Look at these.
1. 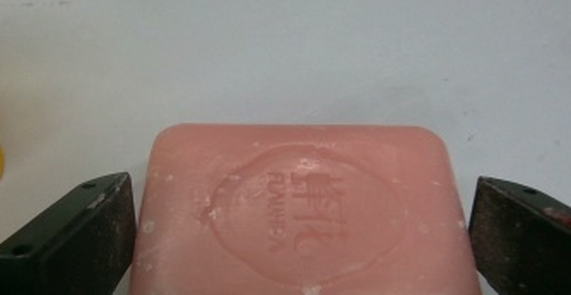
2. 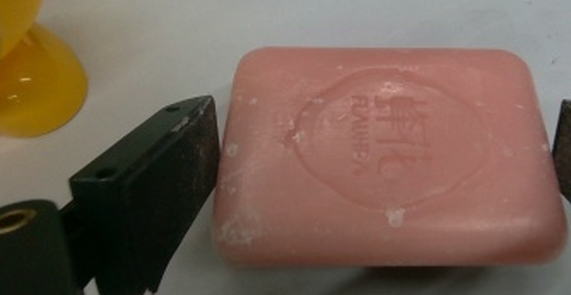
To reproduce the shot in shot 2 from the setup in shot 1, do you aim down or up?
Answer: down
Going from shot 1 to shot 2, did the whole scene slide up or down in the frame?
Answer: up
